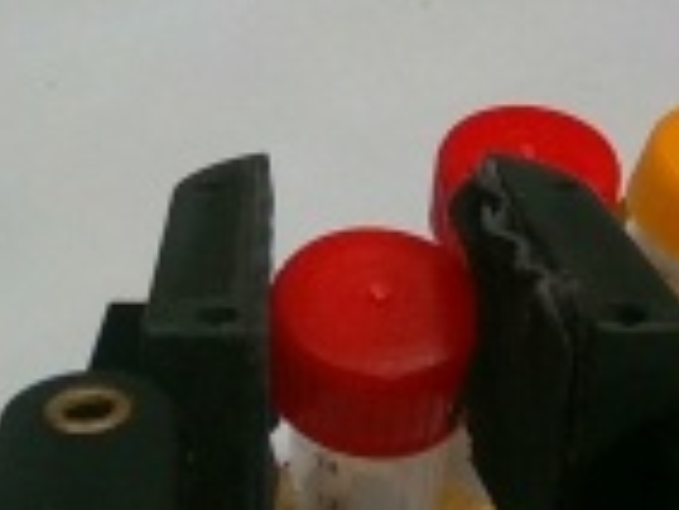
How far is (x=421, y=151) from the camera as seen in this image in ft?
1.071

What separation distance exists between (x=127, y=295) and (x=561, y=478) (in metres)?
0.210

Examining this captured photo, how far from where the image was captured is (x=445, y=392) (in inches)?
3.47

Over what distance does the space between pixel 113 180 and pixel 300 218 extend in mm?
57

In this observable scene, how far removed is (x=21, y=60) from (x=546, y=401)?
302mm

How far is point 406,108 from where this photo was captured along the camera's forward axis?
13.47 inches

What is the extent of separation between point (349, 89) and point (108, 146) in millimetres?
83

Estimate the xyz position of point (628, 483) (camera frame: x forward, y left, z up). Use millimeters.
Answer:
(78, -21, -17)

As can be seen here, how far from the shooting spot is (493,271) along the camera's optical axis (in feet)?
0.289

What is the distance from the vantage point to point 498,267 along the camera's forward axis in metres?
0.087

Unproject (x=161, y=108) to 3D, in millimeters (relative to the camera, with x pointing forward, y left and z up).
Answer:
(332, 58, 47)

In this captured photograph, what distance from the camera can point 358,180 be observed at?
0.316m

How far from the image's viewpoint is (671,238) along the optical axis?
136 mm

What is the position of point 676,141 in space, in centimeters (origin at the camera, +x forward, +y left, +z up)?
(13.5, -4.3, 1.4)

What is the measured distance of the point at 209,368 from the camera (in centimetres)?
7.4

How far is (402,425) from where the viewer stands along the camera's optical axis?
88 mm
